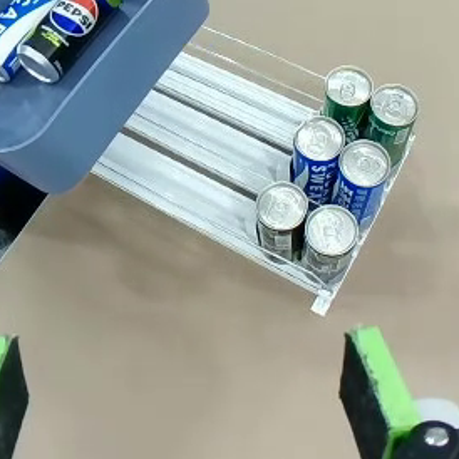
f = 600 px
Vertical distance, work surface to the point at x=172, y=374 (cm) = 0.0
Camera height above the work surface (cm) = 67.6
